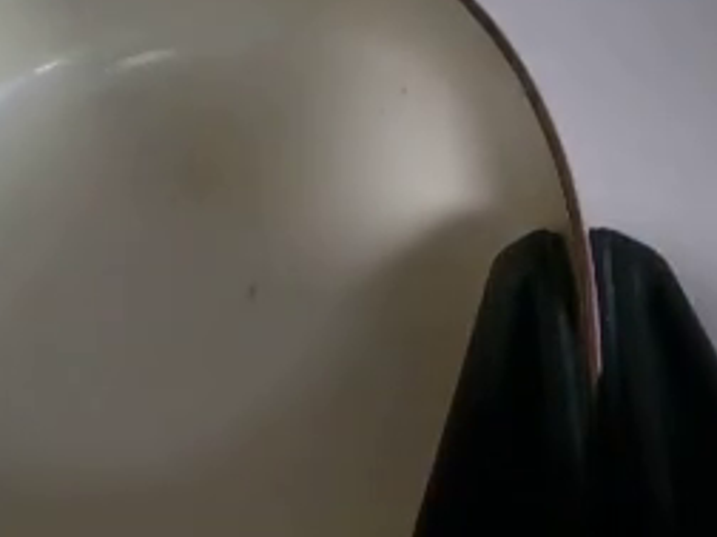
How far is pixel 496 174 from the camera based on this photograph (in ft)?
0.462

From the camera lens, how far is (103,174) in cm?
17.8

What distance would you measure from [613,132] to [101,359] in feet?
0.323

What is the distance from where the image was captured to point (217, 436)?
0.166 meters

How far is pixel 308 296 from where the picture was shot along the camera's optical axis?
16.3 centimetres

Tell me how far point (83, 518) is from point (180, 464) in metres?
0.019

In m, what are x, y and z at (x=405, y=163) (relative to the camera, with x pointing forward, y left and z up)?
(0.153, -0.008, 0.017)

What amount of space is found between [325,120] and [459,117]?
26 millimetres

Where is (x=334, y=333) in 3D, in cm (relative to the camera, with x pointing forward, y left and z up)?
(16.0, 0.3, -1.1)

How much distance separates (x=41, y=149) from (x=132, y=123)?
0.018 metres

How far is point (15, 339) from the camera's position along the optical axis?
180mm

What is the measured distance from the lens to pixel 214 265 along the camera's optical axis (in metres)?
0.170

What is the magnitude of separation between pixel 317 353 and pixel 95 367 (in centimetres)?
4.2

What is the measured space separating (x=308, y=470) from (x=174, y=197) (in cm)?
5.4

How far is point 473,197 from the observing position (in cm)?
14.4

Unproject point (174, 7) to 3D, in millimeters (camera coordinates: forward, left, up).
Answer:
(167, 30, 45)

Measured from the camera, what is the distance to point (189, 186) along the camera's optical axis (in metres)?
0.173

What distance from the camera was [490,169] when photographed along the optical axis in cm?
14.2
